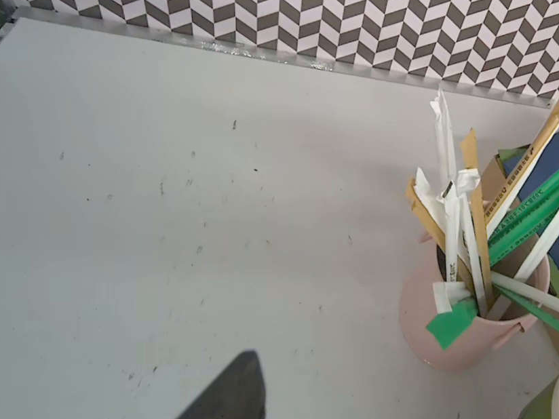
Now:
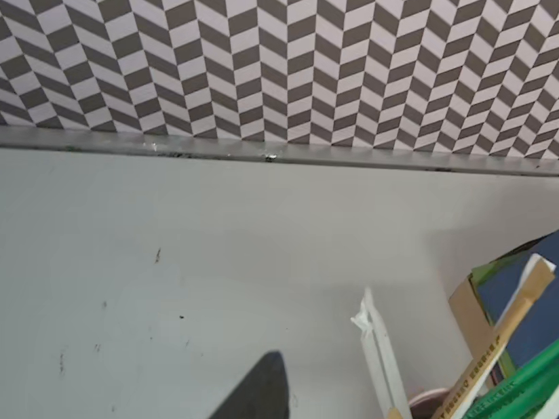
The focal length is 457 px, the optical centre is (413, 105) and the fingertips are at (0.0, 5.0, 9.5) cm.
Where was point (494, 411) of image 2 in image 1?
[524, 218]
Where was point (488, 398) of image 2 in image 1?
[518, 210]
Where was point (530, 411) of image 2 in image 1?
[553, 212]
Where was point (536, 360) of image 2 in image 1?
out of view
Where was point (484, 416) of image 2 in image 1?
[515, 223]
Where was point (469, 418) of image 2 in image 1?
[503, 226]
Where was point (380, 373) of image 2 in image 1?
[445, 155]
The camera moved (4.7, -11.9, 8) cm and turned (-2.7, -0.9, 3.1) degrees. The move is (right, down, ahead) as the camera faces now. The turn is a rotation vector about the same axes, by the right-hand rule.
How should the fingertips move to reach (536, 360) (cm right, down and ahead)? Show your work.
Same point in image 1: out of view, so can't triangulate
Depth ≈ 28.2 cm
Right of the camera ≈ 7.4 cm
Down from the camera ≈ 14.7 cm
Offset = (right, down, depth) - fingertips = (7.4, 14.7, 28.2) - (0.0, 5.0, 9.5) = (7.4, 9.7, 18.7) cm
Between the fingers? no
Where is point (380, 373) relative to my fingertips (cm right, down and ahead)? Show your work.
Same point in image 1: (445, 155)
Lens distortion: small
With the camera's turn undone = (445, 155) rotated by (2.7, 0.9, -3.1) degrees = (454, 131)
Parallax in y = 131 - 373 = -242 px
Pixels from centre = 131 - 105 = 26 px
Depth = (focal length * move down - pixels from centre * move ahead) / parallax = (457 * (-11.9) - 26 * 8) / (-242) = (-5438.3 - 208) / (-242) = -5646.3 / (-242) = 23.3 cm
Right of the camera ≈ -1.8 cm
Down from the camera ≈ 12.8 cm
Offset = (right, down, depth) - fingertips = (-1.8, 12.8, 23.3) - (0.0, 5.0, 9.5) = (-1.8, 7.8, 13.8) cm
Between the fingers? no
